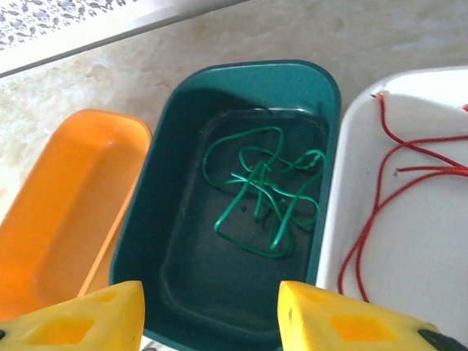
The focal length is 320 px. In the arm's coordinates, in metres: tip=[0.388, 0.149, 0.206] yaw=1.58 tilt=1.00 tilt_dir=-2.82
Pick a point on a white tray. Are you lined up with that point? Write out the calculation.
White tray: at (415, 258)
Where the gripper would land if lowered straight down: (317, 323)
Offset right in the picture ≈ 0.077 m
Offset up in the picture ≈ 0.041 m
Picture right, in the arm's axes = (cos(yaw), sin(yaw)) = (cos(1.58), sin(1.58)) = (-0.009, 1.000)
Picture up, in the arm's axes = (-sin(yaw), cos(yaw)) = (-1.000, -0.009)
Move = offset right · picture right + offset up · picture up = 0.077 · (-0.009, 1.000) + 0.041 · (-1.000, -0.009) = (-0.042, 0.077) m
Target = tip + move = (0.388, 0.149) + (-0.042, 0.077) = (0.346, 0.226) m
Distance to move = √((-0.042)² + 0.077²) = 0.088 m
Lined up (within 0.02 m)? 0.088 ≥ 0.02, so no
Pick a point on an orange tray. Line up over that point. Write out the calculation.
Orange tray: at (48, 256)
Where the gripper would land if lowered straight down: (317, 323)
Offset right in the picture ≈ -0.309 m
Offset up in the picture ≈ 0.083 m
Picture right, in the arm's axes = (cos(yaw), sin(yaw)) = (cos(1.58), sin(1.58)) = (-0.009, 1.000)
Picture up, in the arm's axes = (-sin(yaw), cos(yaw)) = (-1.000, -0.009)
Move = offset right · picture right + offset up · picture up = -0.309 · (-0.009, 1.000) + 0.083 · (-1.000, -0.009) = (-0.080, -0.310) m
Target = tip + move = (0.388, 0.149) + (-0.080, -0.310) = (0.308, -0.161) m
Distance to move = √((-0.080)² + (-0.310)²) = 0.320 m
Lined up to begin with (within 0.02 m)? 0.320 ≥ 0.02, so no
